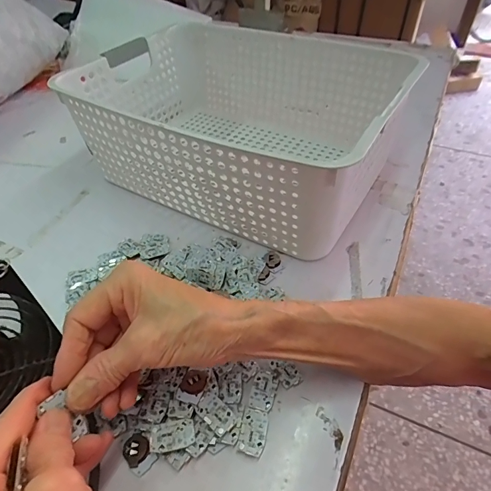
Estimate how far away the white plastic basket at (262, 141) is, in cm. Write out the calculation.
Endpoints: (54, 76), (364, 199)
Real span ≈ 40.1 cm
Span in pixels = √((364 − 54)² + (199 − 76)²) = 334 px
Focal length ≈ 370 px
Depth = focal length × real span / span in pixels = 370 × 40.1 / 334 = 44.4 cm
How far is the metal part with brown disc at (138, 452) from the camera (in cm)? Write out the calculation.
Endpoints: (129, 437), (148, 470)
Real span ≈ 2.6 cm
Span in pixels = √((148 − 129)² + (470 − 437)²) = 38 px
Depth = focal length × real span / span in pixels = 370 × 2.6 / 38 = 25.3 cm
